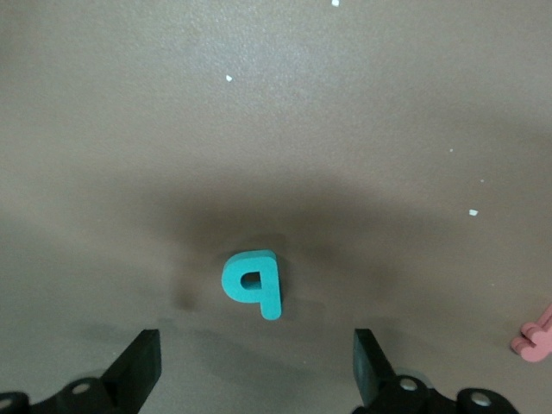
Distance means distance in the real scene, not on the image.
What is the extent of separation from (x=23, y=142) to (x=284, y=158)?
10.8 cm

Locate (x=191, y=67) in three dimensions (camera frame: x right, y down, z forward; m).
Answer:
(-0.035, -0.057, 0.132)

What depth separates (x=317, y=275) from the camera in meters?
0.155

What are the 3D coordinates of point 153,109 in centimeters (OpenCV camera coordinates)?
(-5.1, -4.1, 13.5)

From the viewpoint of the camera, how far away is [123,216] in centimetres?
14.5

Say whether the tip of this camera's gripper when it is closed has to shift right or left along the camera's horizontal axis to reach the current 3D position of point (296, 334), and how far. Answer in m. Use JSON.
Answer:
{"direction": "right", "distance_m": 0.019}

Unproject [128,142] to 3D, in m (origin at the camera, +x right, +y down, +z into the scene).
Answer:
(-0.062, -0.028, 0.138)

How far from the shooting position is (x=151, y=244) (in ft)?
0.487

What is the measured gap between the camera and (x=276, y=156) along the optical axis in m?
0.141

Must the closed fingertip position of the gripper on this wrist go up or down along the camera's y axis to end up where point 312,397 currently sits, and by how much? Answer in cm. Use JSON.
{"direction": "down", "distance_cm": 3.4}

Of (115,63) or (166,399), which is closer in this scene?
(115,63)

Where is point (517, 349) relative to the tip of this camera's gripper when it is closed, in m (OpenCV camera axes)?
(0.130, 0.007, 0.001)

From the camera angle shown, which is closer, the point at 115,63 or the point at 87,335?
the point at 115,63

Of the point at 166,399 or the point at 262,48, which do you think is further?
the point at 166,399

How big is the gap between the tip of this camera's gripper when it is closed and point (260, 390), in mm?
29

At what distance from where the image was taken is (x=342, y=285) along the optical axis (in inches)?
6.16

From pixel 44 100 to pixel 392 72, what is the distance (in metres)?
0.141

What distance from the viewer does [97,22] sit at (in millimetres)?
127

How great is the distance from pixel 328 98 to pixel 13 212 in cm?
14.3

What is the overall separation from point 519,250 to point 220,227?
14.0 cm

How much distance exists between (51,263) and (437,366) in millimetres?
193

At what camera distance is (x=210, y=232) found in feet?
0.486

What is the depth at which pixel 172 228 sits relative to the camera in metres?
0.147

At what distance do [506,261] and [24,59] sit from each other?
225 mm

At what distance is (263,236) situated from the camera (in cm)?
15.0
